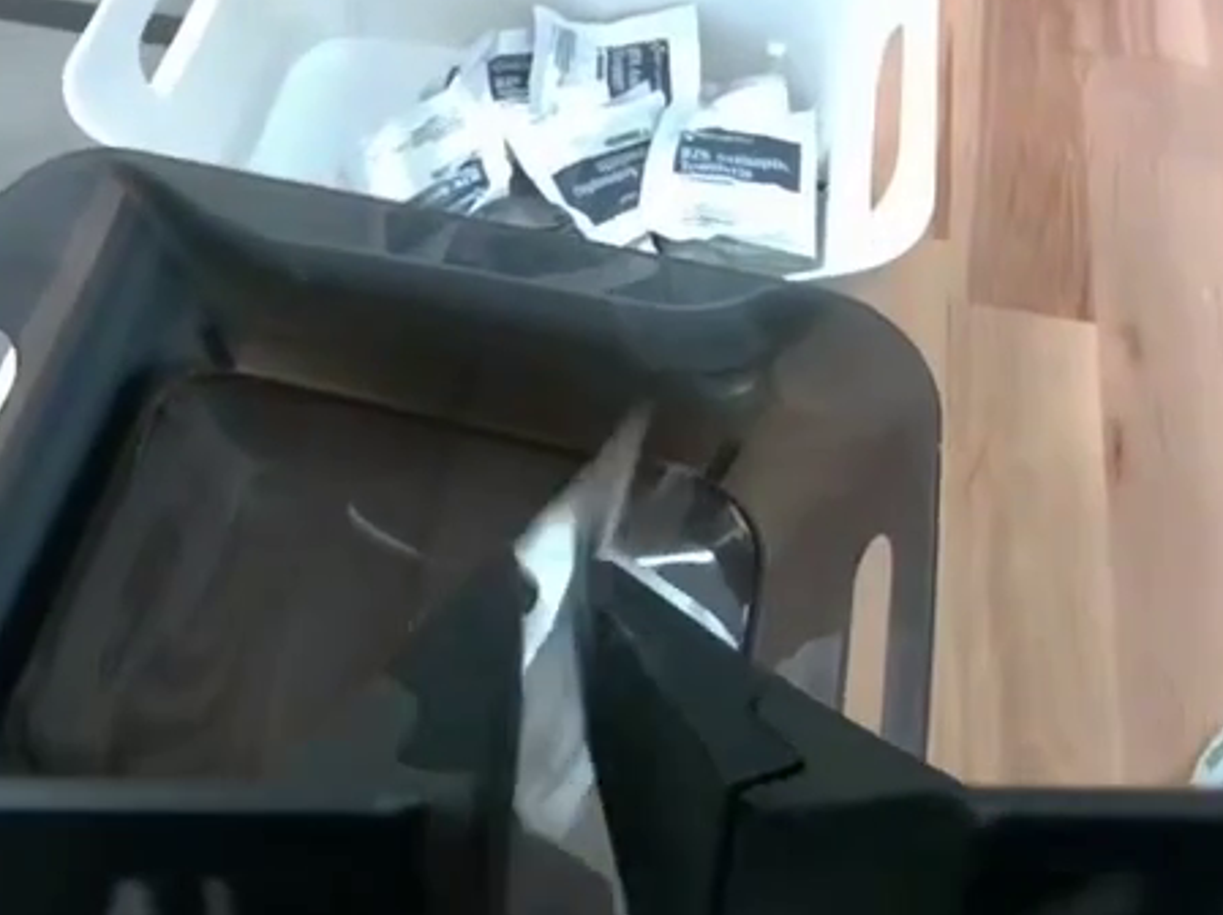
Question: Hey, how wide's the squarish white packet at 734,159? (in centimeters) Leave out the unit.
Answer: 5.0

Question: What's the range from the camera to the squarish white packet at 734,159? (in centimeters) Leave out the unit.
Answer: 25.2

